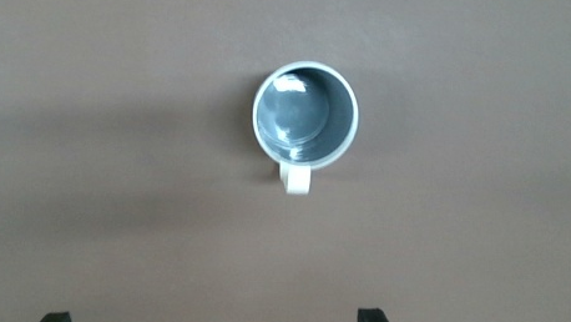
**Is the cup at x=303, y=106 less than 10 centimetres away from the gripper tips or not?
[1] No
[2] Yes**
1

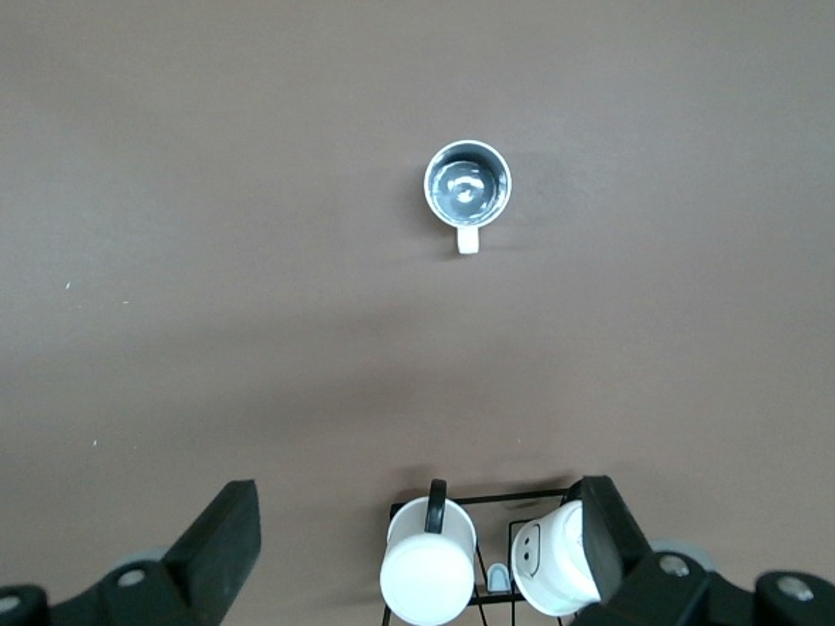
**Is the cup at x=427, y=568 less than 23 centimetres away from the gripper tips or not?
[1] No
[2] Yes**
1

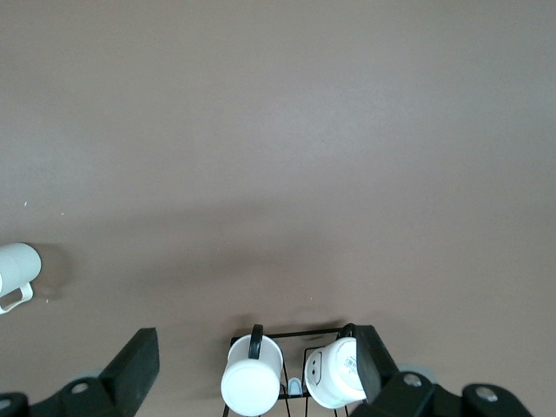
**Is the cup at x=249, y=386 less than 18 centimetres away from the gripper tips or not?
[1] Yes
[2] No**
2

